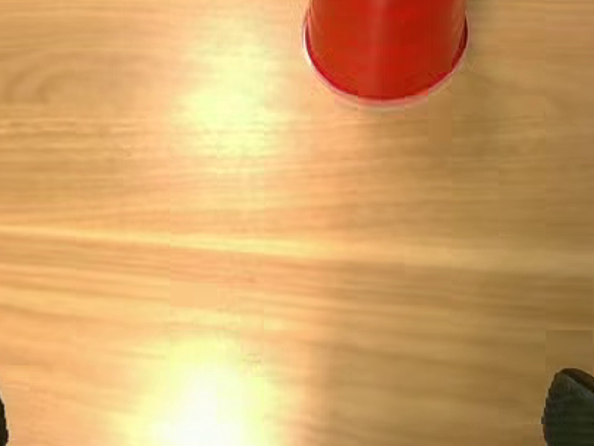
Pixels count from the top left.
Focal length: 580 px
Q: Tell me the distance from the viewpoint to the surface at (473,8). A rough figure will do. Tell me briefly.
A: The depth of the surface at (473,8) is 34 centimeters.
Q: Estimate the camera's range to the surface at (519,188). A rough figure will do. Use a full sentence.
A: The surface at (519,188) has a depth from the camera of 31 centimeters.
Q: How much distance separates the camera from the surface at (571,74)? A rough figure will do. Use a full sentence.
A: The distance from the camera to the surface at (571,74) is 32 centimeters.
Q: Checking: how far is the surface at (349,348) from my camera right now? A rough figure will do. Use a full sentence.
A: From where the picture was taken, the surface at (349,348) is about 29 centimeters away.
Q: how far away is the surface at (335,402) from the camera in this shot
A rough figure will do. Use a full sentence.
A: Along the camera's viewing axis, the surface at (335,402) is 29 centimeters out.
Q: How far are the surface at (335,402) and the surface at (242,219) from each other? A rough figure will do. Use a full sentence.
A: A straight line from the surface at (335,402) to the surface at (242,219) would be 11 centimeters long.
